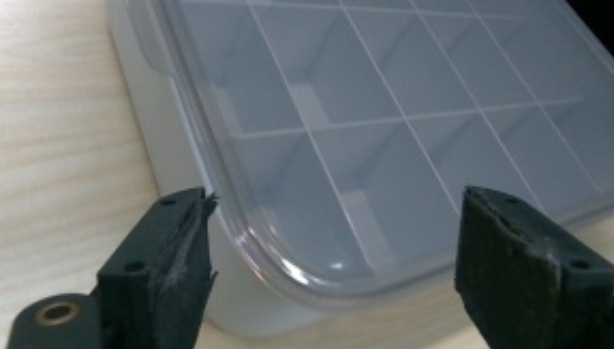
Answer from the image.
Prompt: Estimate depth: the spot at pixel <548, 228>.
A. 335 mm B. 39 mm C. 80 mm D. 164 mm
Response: C. 80 mm

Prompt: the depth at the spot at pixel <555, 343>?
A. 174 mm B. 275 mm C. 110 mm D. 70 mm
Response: D. 70 mm

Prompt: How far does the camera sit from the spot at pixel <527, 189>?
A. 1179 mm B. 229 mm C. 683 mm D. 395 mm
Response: B. 229 mm

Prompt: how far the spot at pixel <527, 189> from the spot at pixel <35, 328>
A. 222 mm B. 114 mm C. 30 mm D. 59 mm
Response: A. 222 mm

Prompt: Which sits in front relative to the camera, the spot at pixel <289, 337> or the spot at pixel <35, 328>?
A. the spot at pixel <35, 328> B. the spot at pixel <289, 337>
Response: A. the spot at pixel <35, 328>

